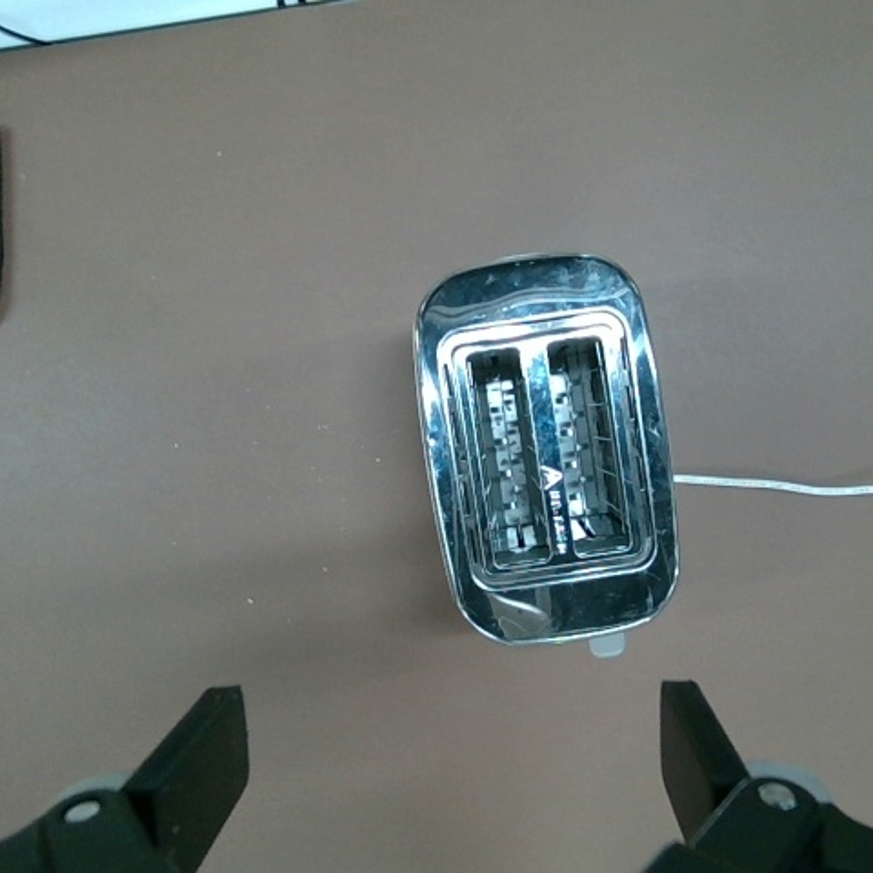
Input: How far are the tips of the gripper jaws from the toaster?
A: 29.1 cm
B: 61.0 cm
Output: A
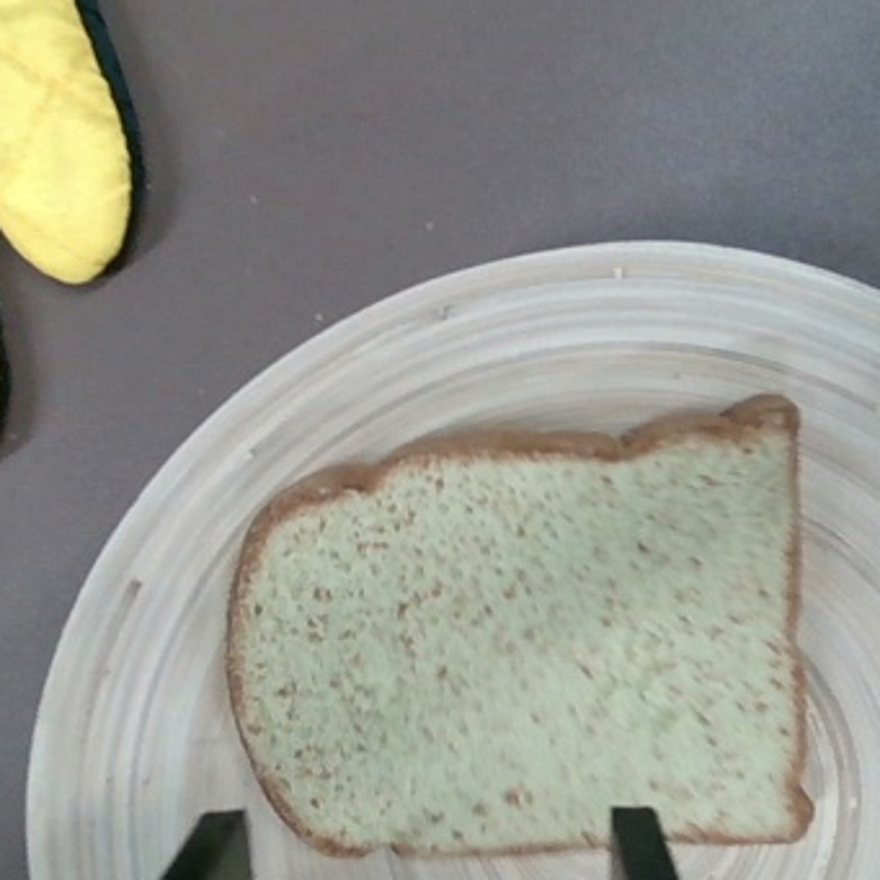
Input: How far are the tips of the gripper jaws from the toast?
A: 1.0 cm
B: 9.7 cm
C: 4.6 cm
D: 2.2 cm
Output: B
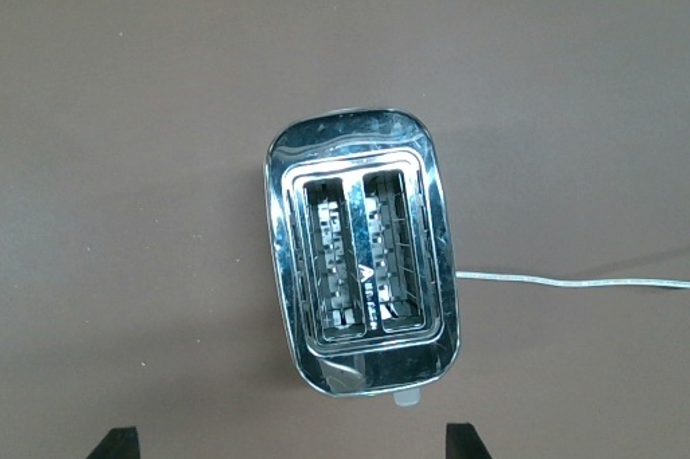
Input: How far are the tips of the gripper jaws from the toaster?
A: 29.2 cm
B: 40.9 cm
Output: A
